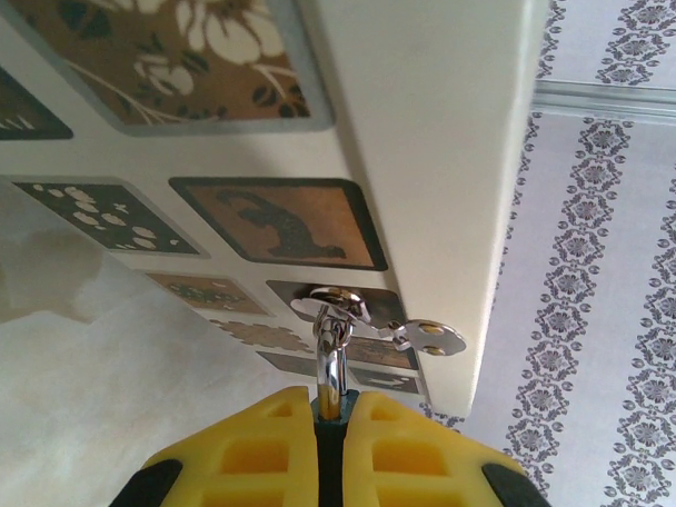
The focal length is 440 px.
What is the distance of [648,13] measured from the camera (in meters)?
0.546

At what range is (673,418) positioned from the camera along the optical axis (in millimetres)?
596

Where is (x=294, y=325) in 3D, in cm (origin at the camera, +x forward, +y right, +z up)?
(12.4, -1.2, -2.0)

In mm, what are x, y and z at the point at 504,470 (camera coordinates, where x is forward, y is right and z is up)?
(62, 24, -31)

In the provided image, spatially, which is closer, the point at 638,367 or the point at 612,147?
the point at 638,367

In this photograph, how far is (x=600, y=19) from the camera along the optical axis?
57.2cm

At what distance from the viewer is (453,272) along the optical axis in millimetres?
75

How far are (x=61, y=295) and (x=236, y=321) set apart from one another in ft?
0.166

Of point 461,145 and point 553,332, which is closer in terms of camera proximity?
point 461,145

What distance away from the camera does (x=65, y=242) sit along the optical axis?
4.78 inches

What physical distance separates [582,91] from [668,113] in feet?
0.410

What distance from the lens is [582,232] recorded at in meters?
0.682

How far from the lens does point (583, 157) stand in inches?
27.74

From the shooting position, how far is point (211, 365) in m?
0.202

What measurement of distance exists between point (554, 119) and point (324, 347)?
2.550 ft

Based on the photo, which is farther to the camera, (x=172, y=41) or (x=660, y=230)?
(x=660, y=230)

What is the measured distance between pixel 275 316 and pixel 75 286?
0.203 ft

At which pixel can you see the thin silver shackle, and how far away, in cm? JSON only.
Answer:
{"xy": [329, 369], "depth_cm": 8.5}
